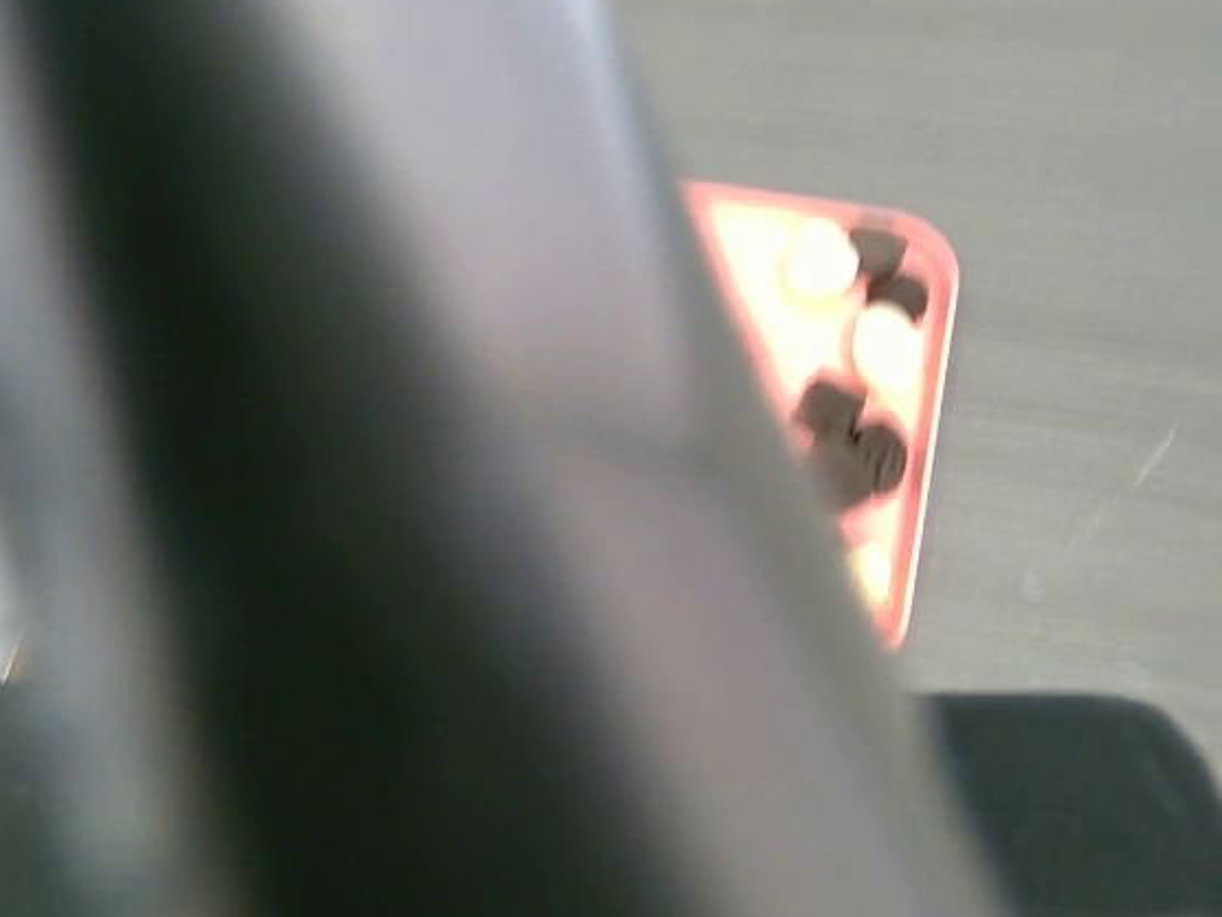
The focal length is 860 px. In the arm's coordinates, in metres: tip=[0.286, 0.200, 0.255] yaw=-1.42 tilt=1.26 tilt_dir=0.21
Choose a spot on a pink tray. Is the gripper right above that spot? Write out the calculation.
Pink tray: at (794, 341)
Spot straight below the gripper: (603, 712)
Error right in the image ≈ 0.094 m
Error up in the image ≈ 0.167 m
Image right, in the arm's axes = (cos(yaw), sin(yaw)) = (cos(-1.42), sin(-1.42)) = (0.150, -0.989)
Image up, in the arm's axes = (-sin(yaw), cos(yaw)) = (0.989, 0.150)
Move = error right * image right + error up * image up = 0.094 * (0.150, -0.989) + 0.167 * (0.989, 0.150) = (0.179, -0.068) m
Goal = tip + move = (0.286, 0.200) + (0.179, -0.068) = (0.465, 0.132) m
Length of the move = sqrt(0.179^2 + (-0.068)^2) = 0.191 m
Lined up (within 0.02 m)? 0.191 >= 0.02, so no
